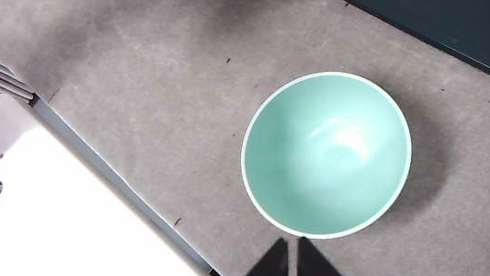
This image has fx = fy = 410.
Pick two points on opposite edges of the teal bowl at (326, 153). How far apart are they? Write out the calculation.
True size: about 11.4 cm
Opposite edges: (242, 150), (410, 161)
Apparent size = sqrt((410 - 242)^2 + (161 - 150)^2) = 168 px
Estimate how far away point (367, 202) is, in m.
0.288
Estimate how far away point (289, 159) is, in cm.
32.4
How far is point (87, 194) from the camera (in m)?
0.408
